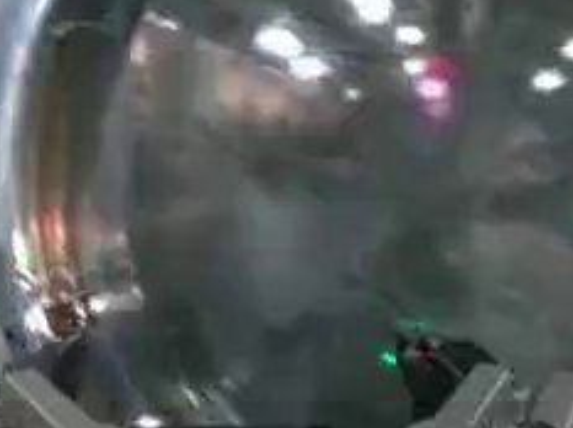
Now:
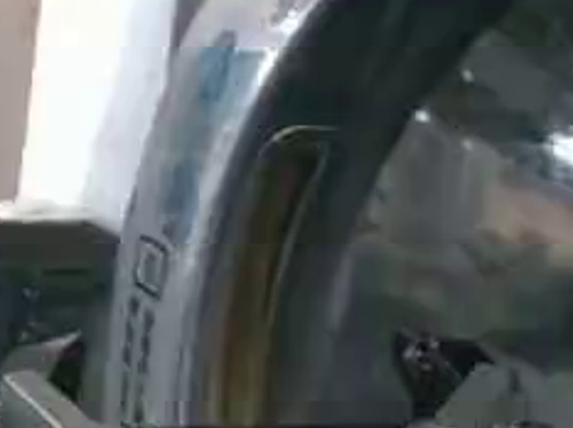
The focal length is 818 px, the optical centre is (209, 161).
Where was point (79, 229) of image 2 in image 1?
out of view
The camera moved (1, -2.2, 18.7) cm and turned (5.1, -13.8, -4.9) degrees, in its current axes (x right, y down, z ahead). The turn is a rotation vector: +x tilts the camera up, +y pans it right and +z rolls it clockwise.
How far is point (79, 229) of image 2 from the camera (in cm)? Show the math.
Match in image 1: out of view, so can't triangulate
Depth ≈ 172.6 cm
